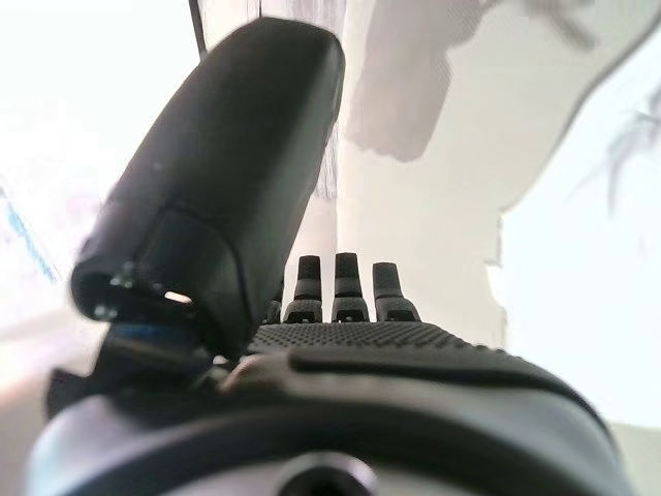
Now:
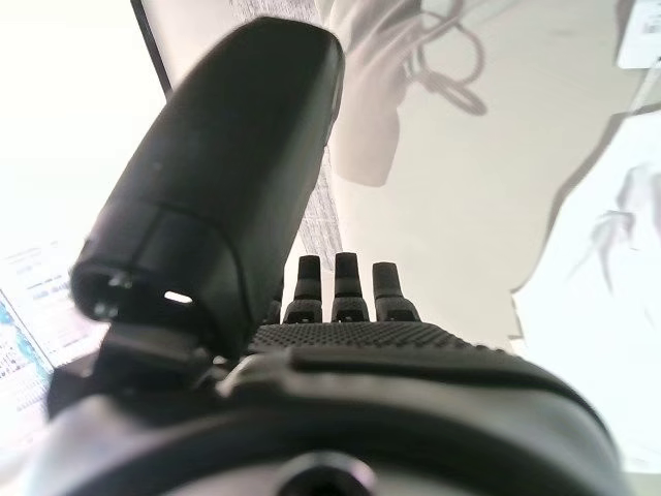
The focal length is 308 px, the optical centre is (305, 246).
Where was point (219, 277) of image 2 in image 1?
on the gripper
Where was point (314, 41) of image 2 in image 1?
on the gripper
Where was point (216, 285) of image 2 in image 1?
on the gripper
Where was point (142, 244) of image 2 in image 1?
on the gripper
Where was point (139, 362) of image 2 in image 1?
on the gripper
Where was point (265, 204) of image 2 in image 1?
on the gripper
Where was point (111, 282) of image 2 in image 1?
on the gripper
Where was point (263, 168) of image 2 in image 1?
on the gripper
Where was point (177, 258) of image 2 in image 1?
on the gripper
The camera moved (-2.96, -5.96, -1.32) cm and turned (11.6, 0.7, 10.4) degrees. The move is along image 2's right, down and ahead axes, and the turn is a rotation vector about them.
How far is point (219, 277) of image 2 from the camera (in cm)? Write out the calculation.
In image 1: it moves with the camera, so can't triangulate
Estimated depth ≈ 5.1 cm
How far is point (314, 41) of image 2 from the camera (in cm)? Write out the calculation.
In image 1: it moves with the camera, so can't triangulate
Estimated depth ≈ 8.0 cm
